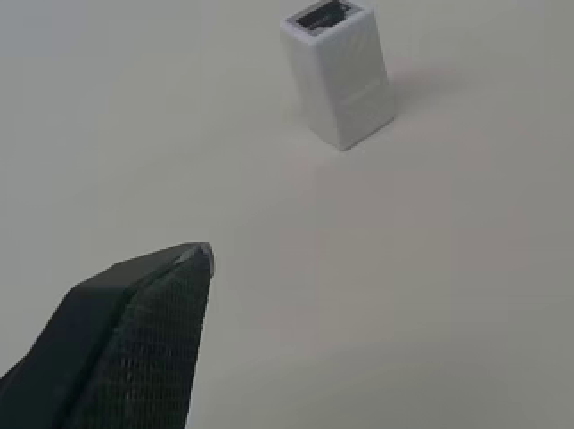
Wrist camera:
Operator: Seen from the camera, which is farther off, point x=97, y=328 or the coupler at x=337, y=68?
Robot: I'd go with the coupler at x=337, y=68.
